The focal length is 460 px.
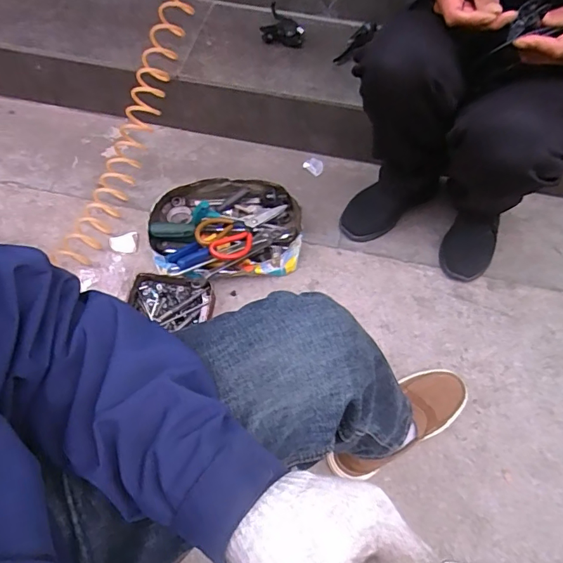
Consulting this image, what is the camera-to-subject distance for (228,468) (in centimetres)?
27.1

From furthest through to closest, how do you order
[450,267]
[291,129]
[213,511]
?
1. [291,129]
2. [450,267]
3. [213,511]

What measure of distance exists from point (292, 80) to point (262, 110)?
9.1cm

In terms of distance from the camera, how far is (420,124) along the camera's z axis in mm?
741

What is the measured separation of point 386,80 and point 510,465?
0.661 meters

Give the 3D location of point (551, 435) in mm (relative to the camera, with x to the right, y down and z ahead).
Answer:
(478, 272, 822)

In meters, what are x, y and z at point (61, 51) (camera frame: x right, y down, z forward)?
(-0.501, -0.526, 1.060)

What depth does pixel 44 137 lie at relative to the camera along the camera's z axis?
3.775ft

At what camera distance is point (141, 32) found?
1.013m

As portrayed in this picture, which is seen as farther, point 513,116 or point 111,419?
point 513,116

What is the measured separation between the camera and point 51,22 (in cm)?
108.3

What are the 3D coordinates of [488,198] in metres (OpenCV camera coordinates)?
(0.326, -0.130, 0.732)

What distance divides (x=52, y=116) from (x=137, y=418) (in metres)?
1.146

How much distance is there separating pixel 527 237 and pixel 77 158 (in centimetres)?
104.8

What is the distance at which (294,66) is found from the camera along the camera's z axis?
1.043 m

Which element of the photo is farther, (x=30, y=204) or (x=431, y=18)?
(x=30, y=204)

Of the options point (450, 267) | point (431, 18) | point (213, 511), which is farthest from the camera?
point (450, 267)

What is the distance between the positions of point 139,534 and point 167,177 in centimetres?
87.1

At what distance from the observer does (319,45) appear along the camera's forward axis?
1041 mm

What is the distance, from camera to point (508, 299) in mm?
936

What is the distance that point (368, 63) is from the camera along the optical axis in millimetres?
638

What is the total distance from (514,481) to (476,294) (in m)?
0.348

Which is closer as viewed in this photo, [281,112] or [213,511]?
[213,511]
